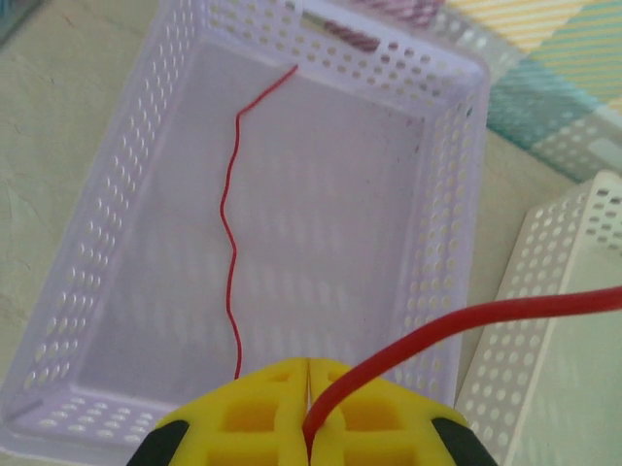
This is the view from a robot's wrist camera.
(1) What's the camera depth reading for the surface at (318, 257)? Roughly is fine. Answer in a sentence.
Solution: It's 326 mm away.
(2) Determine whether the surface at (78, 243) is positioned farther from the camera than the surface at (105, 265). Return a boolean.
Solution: false
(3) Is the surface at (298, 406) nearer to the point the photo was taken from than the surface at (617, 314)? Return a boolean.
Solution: true
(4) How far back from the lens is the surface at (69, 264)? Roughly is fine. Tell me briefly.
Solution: 216 mm, roughly.
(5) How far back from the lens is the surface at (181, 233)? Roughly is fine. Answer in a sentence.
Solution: It's 304 mm away.
